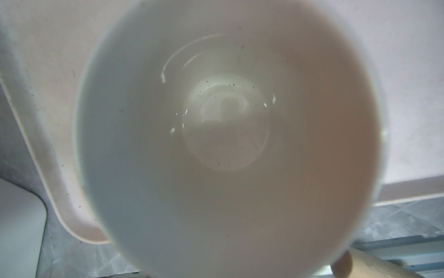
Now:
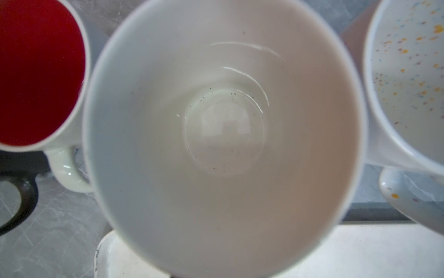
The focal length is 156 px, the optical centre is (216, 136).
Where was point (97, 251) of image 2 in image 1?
out of view
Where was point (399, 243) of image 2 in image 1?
out of view
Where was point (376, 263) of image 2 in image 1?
out of view
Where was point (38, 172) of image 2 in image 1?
out of view
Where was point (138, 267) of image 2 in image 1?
out of view
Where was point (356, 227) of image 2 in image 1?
out of view
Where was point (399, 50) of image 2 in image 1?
out of view
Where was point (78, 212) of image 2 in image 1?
out of view
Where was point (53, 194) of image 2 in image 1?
out of view
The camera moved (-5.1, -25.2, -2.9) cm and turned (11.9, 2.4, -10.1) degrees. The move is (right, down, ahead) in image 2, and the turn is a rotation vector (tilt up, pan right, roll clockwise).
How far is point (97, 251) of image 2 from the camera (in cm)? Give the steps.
Match in image 1: out of view, so can't triangulate
Depth: about 16.0 cm
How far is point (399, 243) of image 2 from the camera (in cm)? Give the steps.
Match in image 1: out of view, so can't triangulate
Depth: about 15.1 cm
